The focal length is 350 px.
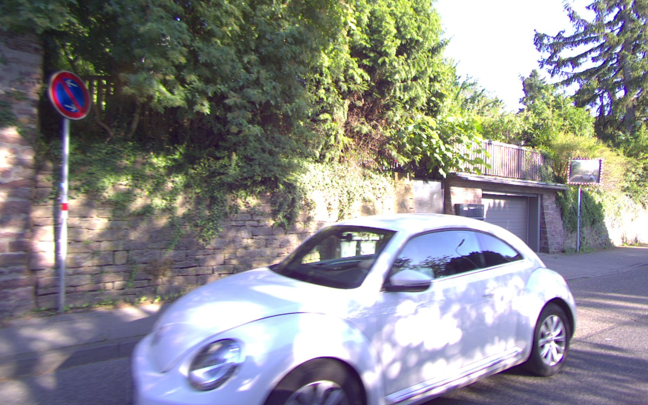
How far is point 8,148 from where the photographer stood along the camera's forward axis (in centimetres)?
458

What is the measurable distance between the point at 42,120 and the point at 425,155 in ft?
24.2

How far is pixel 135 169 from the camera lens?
18.1 ft

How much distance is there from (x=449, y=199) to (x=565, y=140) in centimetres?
635

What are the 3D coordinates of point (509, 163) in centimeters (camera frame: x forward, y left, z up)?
(1172, -626, 127)

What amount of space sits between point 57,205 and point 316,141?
14.6ft

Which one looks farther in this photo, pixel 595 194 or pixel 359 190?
pixel 595 194

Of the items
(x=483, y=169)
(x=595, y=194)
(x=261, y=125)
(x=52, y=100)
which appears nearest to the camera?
(x=52, y=100)

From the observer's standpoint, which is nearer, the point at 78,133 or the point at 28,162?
the point at 28,162

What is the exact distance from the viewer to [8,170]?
457cm

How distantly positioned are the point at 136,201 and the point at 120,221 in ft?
1.24

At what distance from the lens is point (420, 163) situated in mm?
9384

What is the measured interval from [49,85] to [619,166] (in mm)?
21720

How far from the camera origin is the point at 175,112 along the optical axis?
5.34m

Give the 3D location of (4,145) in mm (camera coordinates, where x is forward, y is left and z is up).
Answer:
(4553, 4024, 693)

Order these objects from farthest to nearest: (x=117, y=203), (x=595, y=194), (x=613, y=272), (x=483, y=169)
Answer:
(x=595, y=194)
(x=483, y=169)
(x=613, y=272)
(x=117, y=203)

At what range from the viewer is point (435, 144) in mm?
8177

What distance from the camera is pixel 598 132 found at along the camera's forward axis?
824 inches

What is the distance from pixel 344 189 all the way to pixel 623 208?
1667 centimetres

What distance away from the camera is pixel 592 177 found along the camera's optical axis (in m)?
12.5

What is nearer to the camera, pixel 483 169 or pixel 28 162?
pixel 28 162

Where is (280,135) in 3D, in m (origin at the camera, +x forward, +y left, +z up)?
(6.41, 0.79, 1.17)

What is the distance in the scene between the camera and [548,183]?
39.1 feet
